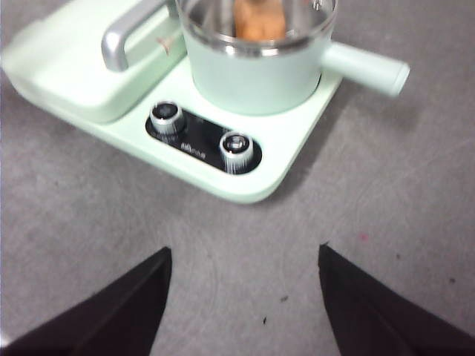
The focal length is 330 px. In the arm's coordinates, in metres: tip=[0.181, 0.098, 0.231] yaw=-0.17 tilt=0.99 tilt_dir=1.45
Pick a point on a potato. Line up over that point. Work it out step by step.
Potato: at (260, 20)
Spot straight below the gripper: (259, 349)
Error right in the image ≈ 0.010 m
Error up in the image ≈ 0.269 m
Image right, in the arm's axes = (cos(yaw), sin(yaw)) = (cos(-0.17), sin(-0.17)) = (0.986, -0.169)
Image up, in the arm's axes = (-sin(yaw), cos(yaw)) = (0.169, 0.986)
Move = error right × image right + error up × image up = 0.010 × (0.986, -0.169) + 0.269 × (0.169, 0.986) = (0.055, 0.264) m
Goal = tip + move = (0.181, 0.098) + (0.055, 0.264) = (0.236, 0.362) m
Length of the move = √(0.055² + 0.264²) = 0.270 m
Already lined up (within 0.02 m)? 0.270 ≥ 0.02, so no
